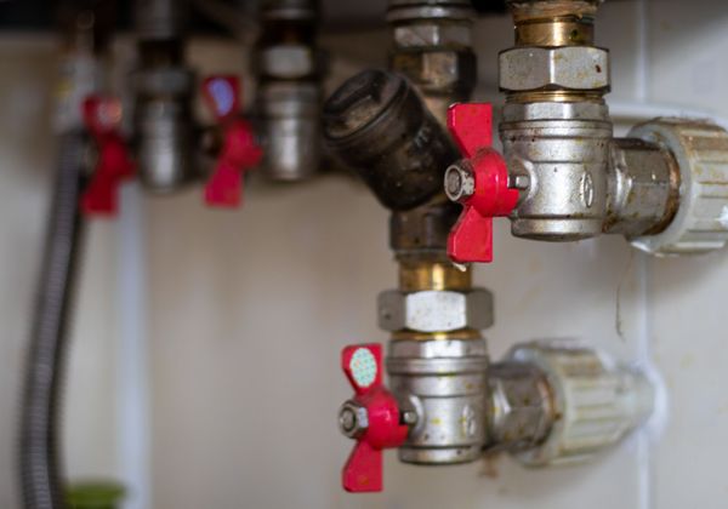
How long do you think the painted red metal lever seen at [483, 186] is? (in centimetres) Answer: 5.0 centimetres
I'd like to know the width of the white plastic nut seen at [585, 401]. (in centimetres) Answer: 4.0 centimetres
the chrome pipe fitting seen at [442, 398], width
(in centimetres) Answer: 2.9 centimetres
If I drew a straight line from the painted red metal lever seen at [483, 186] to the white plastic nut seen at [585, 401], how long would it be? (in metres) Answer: 0.127 metres
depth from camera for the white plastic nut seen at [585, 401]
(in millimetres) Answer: 742 millimetres
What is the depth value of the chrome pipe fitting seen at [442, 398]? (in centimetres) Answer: 70.3 centimetres
